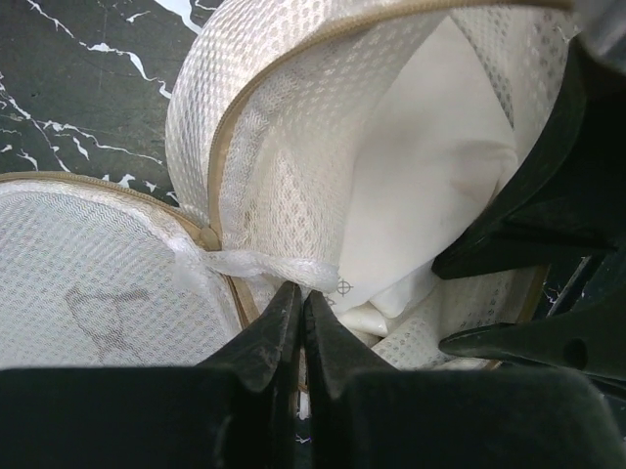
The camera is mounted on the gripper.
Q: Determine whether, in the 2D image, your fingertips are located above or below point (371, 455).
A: above
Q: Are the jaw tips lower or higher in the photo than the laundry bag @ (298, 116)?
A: lower
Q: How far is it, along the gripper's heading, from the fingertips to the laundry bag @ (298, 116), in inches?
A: 1.3 inches
